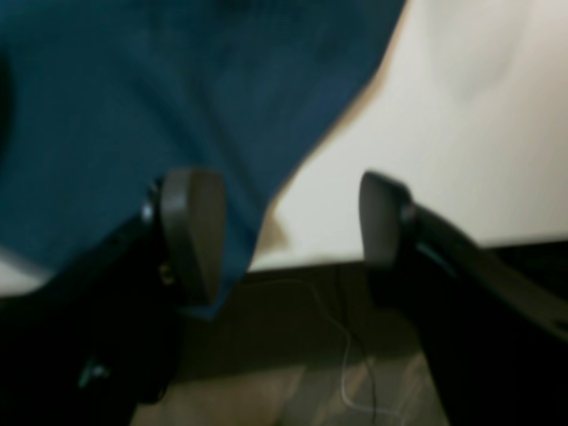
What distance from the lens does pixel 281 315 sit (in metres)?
0.979

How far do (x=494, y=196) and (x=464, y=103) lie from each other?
0.211 feet

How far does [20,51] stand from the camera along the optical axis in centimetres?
18.5

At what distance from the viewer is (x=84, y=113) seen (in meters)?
0.187

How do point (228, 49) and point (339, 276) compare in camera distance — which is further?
point (339, 276)

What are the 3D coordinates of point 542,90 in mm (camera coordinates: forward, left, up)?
(211, -172, 81)

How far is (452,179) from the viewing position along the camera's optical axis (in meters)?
0.207

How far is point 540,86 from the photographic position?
21.1 centimetres

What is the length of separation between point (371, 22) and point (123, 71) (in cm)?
15.2

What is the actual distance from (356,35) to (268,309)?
0.874 m

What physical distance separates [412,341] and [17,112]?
1148 mm

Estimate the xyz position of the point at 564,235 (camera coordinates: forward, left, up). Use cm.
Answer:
(21.8, -19.3, -1.5)

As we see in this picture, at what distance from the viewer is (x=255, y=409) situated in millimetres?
999

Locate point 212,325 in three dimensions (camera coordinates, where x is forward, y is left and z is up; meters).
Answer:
(0.949, 0.208, -0.329)

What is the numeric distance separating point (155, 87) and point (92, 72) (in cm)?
3.7

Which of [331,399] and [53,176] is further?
[331,399]

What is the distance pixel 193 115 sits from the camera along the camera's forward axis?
18.8 centimetres

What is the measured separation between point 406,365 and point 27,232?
1.148 metres

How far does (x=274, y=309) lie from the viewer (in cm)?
97.3

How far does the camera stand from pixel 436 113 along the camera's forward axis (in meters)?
0.203
